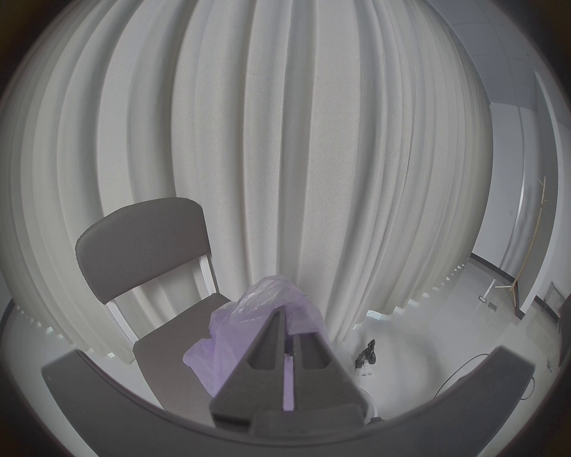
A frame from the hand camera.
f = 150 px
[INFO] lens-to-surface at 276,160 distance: 12.2 inches
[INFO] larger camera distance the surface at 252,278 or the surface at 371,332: The surface at 371,332
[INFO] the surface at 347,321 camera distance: 25.2 inches
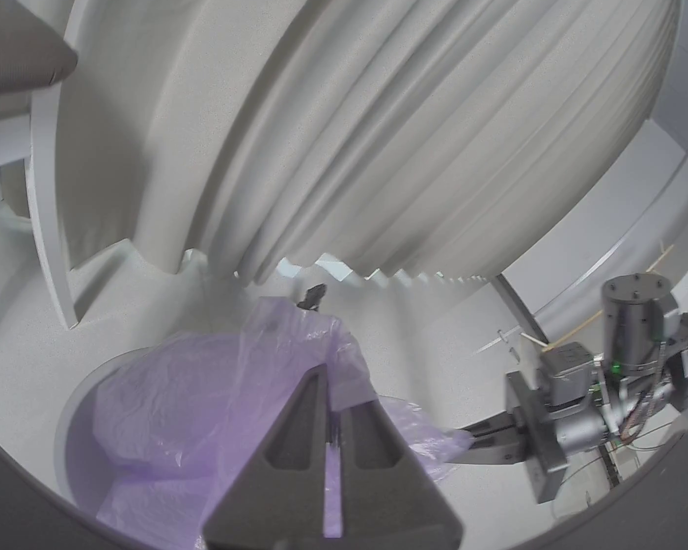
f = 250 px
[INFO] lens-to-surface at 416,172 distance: 26.2 inches
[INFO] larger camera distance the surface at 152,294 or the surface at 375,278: The surface at 375,278
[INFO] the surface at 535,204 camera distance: 54.6 inches
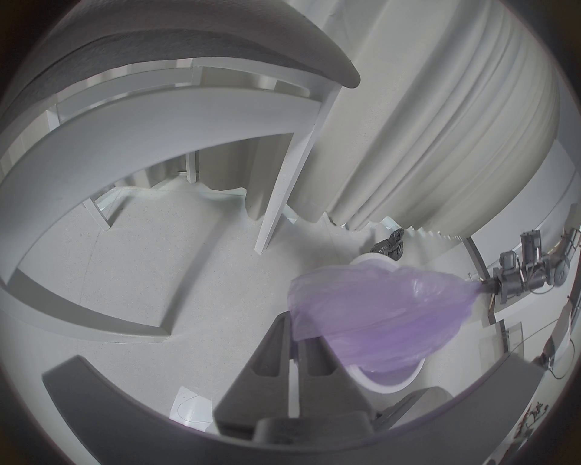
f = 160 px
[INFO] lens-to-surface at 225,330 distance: 12.2 inches
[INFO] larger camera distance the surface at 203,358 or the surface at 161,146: The surface at 203,358
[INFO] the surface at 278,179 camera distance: 10.2 inches
